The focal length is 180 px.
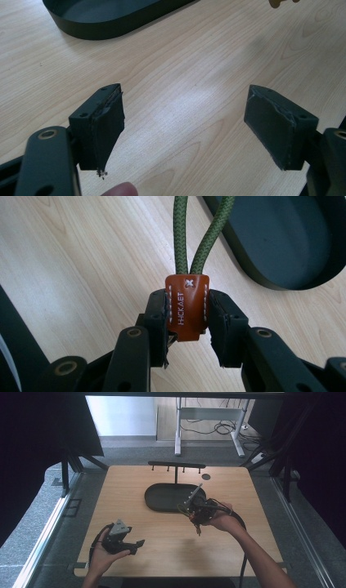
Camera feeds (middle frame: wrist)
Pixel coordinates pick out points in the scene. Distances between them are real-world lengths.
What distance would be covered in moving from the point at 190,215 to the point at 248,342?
0.701 ft

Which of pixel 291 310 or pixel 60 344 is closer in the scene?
pixel 60 344

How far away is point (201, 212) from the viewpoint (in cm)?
24.3

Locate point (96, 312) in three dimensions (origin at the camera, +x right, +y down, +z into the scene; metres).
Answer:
(-0.098, 0.024, 0.229)

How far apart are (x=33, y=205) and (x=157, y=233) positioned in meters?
0.161

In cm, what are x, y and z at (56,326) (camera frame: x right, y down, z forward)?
(-14.8, 4.1, 22.4)

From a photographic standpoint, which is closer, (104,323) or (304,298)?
(104,323)

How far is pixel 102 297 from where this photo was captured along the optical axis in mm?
230

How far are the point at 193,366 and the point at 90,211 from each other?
9.72 inches

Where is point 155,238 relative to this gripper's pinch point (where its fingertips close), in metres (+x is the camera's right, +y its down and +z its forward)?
(-0.032, -0.080, 0.125)

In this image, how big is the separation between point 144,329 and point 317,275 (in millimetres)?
288

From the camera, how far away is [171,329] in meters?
0.096

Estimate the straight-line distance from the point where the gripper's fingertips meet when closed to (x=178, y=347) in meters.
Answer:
0.140

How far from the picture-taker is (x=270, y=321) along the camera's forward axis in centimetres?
24.8

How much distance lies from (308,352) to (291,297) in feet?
0.272

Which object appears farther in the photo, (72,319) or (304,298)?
(304,298)

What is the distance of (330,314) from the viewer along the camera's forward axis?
256mm

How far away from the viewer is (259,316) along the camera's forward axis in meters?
0.247

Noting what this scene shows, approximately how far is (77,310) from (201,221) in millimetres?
201

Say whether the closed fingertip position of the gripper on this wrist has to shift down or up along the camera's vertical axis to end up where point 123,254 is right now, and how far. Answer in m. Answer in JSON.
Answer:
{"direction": "up", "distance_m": 0.058}

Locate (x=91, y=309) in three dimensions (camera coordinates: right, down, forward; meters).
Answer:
(-0.105, 0.020, 0.228)

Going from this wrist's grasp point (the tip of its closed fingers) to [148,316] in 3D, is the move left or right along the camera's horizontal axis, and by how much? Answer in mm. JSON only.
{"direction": "left", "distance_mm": 19}

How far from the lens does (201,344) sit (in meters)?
0.239

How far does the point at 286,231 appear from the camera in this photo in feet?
0.827

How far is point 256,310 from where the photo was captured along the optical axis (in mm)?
247
